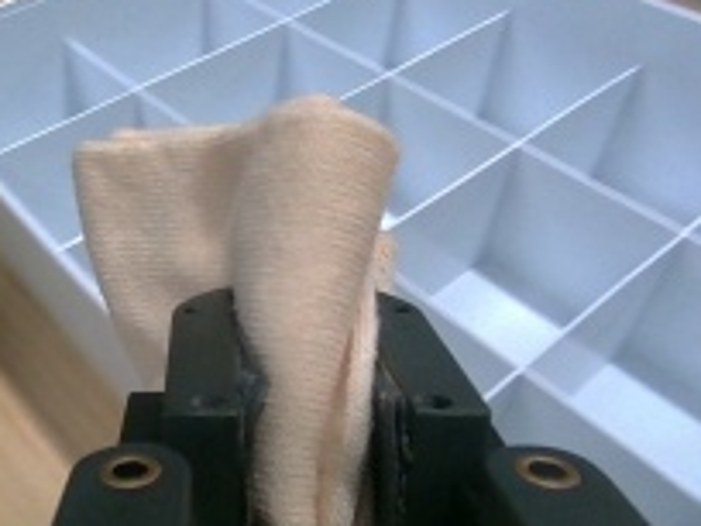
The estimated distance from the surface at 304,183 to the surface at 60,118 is 29.3cm.
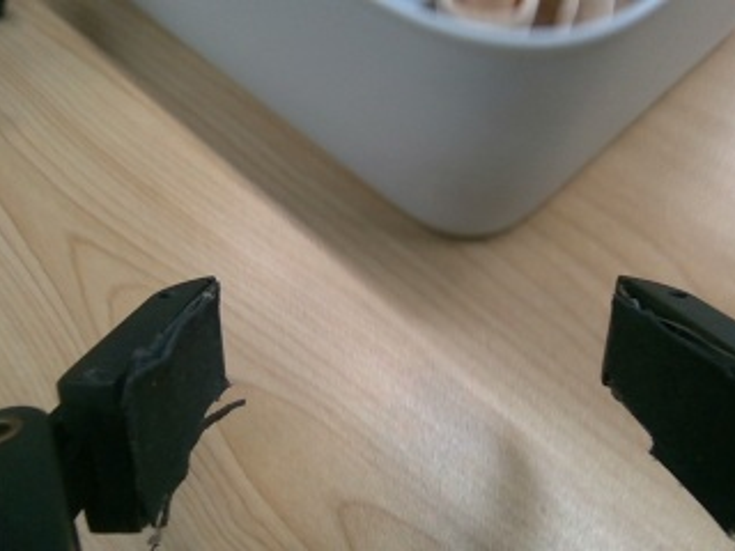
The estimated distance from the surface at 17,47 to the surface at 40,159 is 8.3cm.
